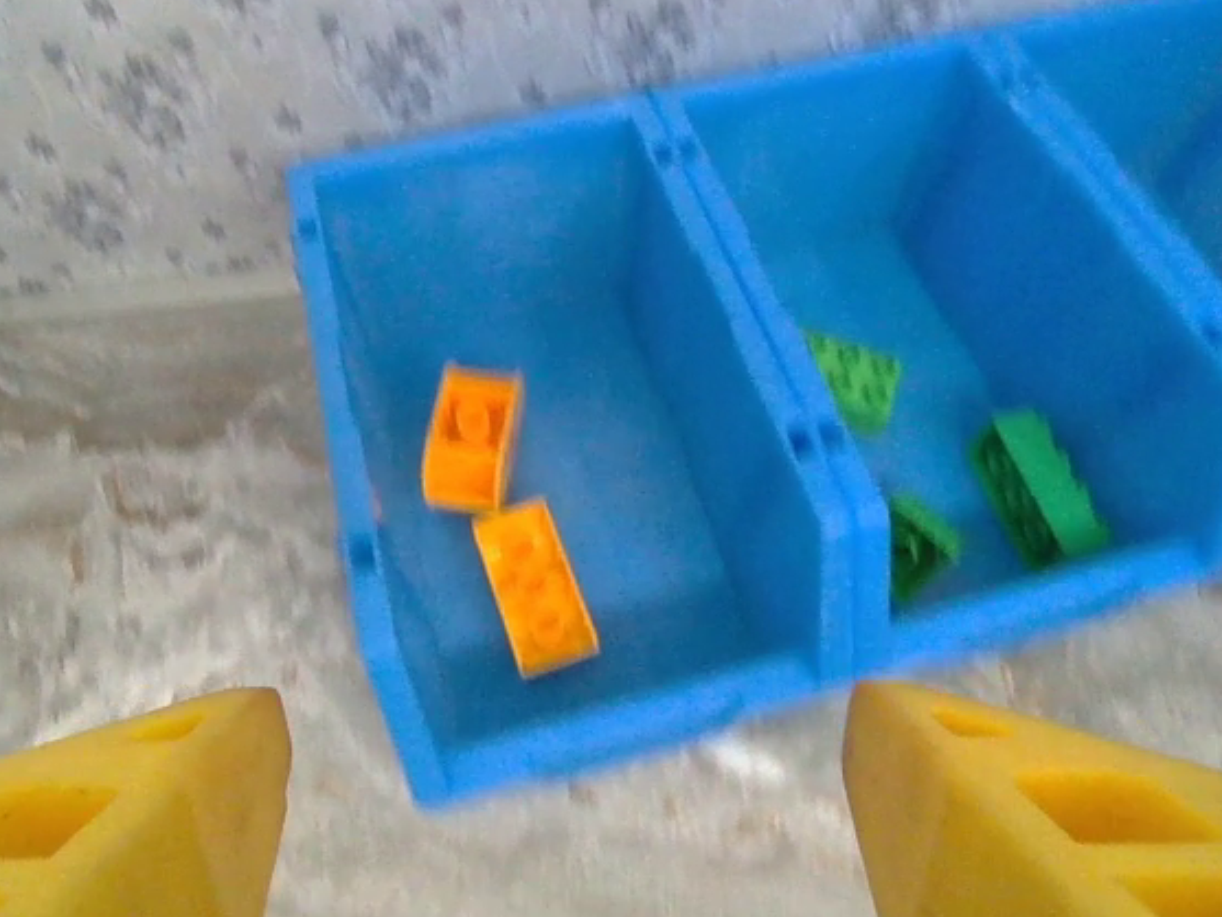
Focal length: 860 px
### Moving the orange-yellow lego at (547, 621) horizontally to reach the green brick at (926, 545): right or left?
right

### right or left: where does the green lego at (1045, 507) have to go to get to the orange-yellow lego at (547, 621)?
left

### Suppose the fingers open to 5 centimetres. Is the green lego at (1045, 507) narrow enough to slip between them? Write 1 for yes and 0 for no.
1

### Is the orange-yellow lego at (547, 621) too wide for fingers limited to a 2 centimetres opening? Write 1 for yes and 0 for no.
1

